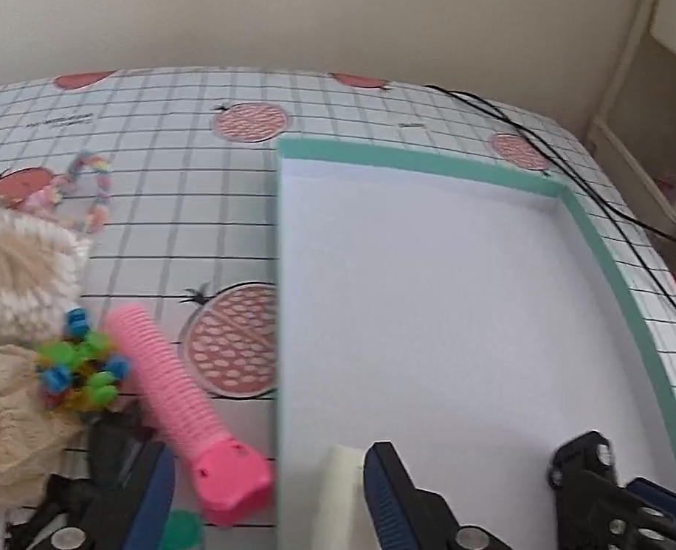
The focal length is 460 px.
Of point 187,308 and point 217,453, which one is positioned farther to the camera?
point 187,308

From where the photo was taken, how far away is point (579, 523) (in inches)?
6.42

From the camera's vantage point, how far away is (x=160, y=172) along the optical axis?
301 millimetres

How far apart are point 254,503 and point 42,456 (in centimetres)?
8.6

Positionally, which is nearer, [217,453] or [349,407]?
[217,453]

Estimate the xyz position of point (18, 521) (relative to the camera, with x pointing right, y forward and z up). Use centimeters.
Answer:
(-13.2, 13.4, -10.1)

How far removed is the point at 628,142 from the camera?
56.2cm

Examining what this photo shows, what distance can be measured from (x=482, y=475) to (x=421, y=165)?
0.212 m

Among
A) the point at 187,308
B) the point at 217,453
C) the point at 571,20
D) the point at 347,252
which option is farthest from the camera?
the point at 571,20

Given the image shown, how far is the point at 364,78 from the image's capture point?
46.3 cm

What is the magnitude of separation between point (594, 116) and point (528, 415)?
540 millimetres

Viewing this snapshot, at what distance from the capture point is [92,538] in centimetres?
6.3

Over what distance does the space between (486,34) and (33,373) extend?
22.55 inches

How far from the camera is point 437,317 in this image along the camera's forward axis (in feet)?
0.815

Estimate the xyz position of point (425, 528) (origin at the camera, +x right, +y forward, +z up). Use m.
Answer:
(0.019, 0.077, -0.048)

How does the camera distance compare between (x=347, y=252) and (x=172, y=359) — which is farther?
(x=347, y=252)

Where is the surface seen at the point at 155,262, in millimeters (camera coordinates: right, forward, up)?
(-103, 243, 9)

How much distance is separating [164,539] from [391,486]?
0.309 ft

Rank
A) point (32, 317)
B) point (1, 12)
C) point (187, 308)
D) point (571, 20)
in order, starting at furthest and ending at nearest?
point (571, 20), point (1, 12), point (187, 308), point (32, 317)

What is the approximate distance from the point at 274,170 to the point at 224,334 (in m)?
0.146

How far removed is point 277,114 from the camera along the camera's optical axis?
38.0 centimetres

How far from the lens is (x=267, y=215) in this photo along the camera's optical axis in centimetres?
28.5

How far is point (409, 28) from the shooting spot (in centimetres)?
48.0
